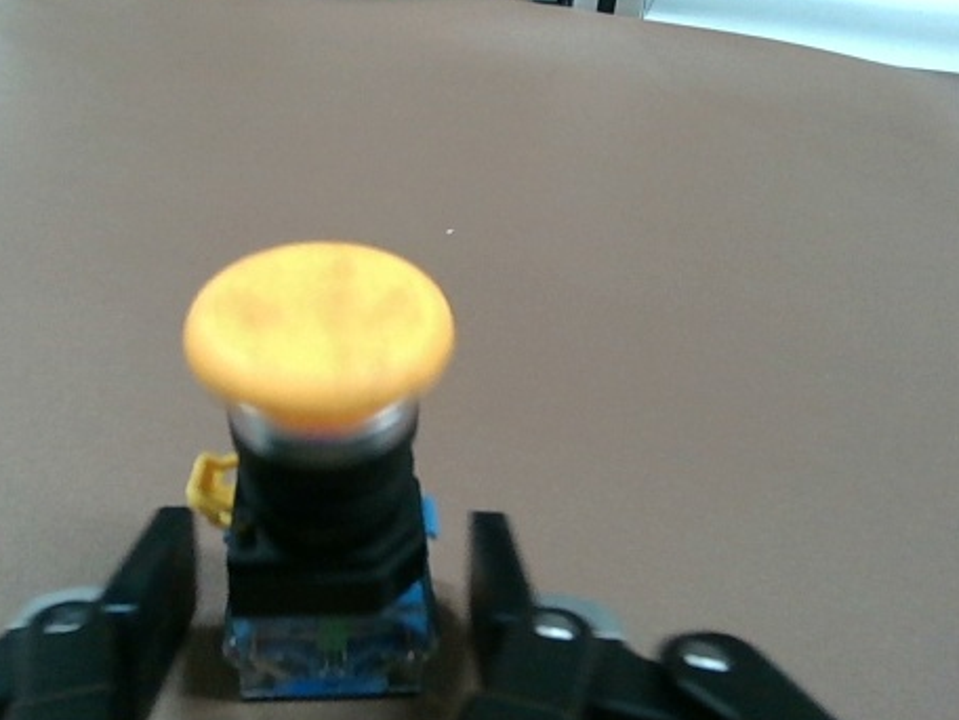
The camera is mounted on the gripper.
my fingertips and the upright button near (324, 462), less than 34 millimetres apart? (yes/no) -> No.
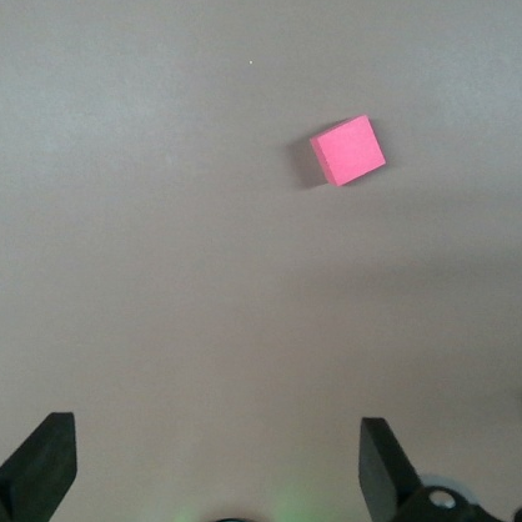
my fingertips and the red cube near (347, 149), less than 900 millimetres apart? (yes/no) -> Yes.
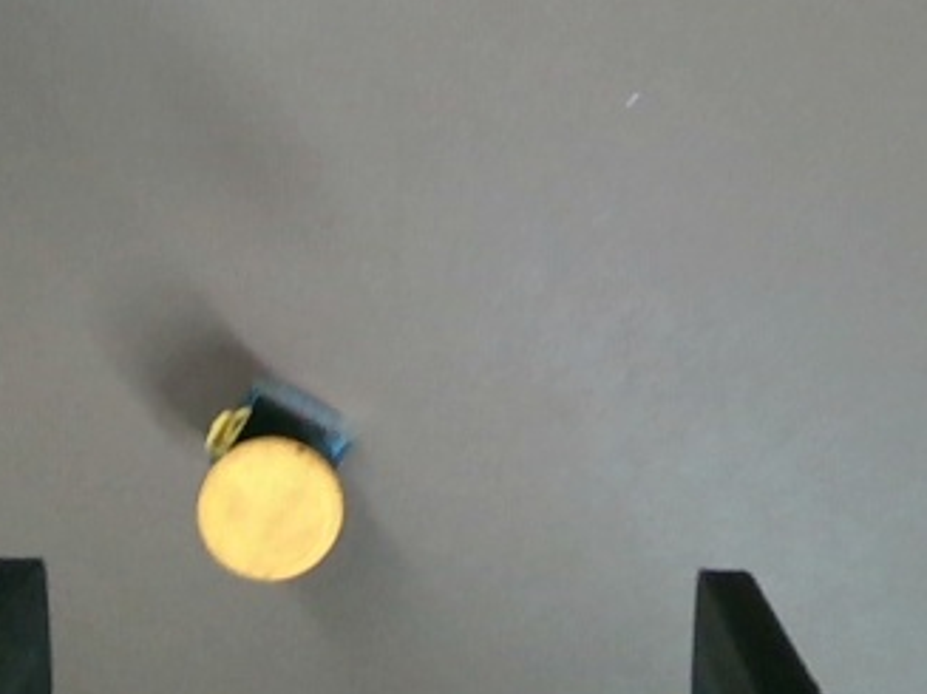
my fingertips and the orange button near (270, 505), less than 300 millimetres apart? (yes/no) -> Yes.
